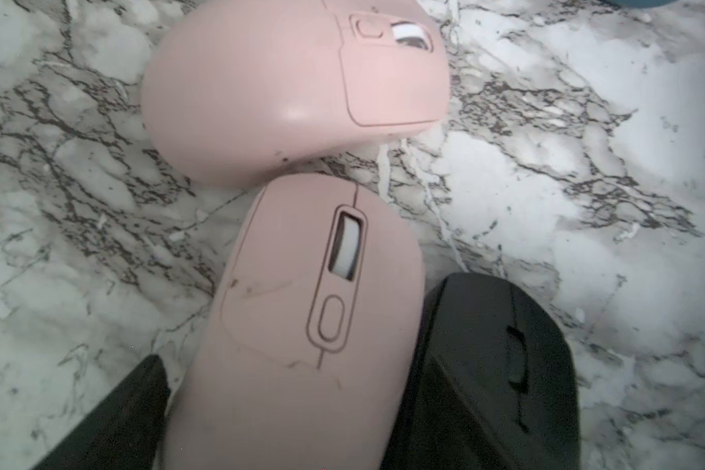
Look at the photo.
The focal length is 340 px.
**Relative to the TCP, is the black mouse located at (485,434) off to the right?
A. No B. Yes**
B.

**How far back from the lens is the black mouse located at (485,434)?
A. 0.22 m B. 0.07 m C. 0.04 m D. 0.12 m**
B.

